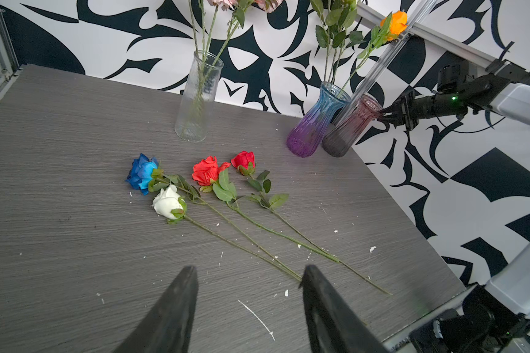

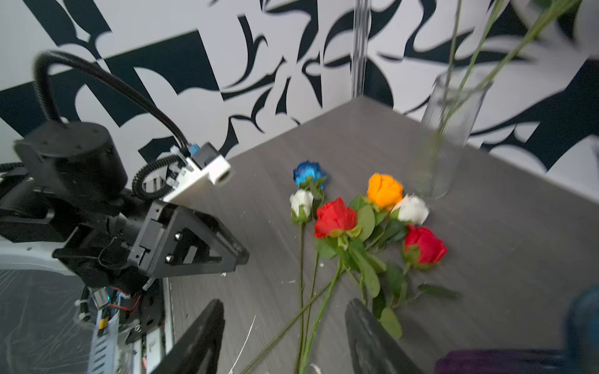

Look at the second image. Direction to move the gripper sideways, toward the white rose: right.
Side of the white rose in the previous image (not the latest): left.
